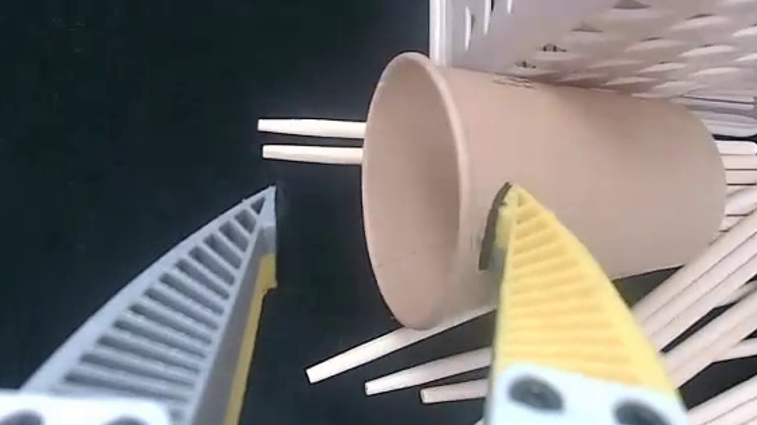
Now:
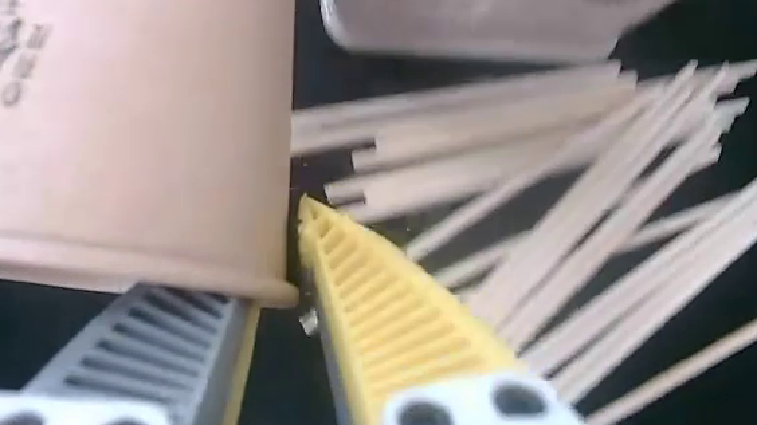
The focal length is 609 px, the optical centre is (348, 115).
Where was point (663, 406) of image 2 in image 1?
out of view
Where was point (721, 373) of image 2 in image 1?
out of view
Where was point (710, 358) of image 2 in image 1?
out of view
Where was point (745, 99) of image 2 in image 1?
out of view
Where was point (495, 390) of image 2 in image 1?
on the gripper
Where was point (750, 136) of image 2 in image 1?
out of view
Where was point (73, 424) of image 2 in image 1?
on the gripper
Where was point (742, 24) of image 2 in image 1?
out of view
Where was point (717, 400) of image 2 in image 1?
out of view
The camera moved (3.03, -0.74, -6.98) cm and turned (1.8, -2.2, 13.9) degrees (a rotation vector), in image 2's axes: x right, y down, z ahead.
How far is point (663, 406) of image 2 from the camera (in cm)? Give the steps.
Match in image 1: out of view, so can't triangulate
Depth ≈ 26.3 cm
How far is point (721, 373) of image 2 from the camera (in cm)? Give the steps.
Match in image 1: out of view, so can't triangulate
Depth ≈ 26.8 cm
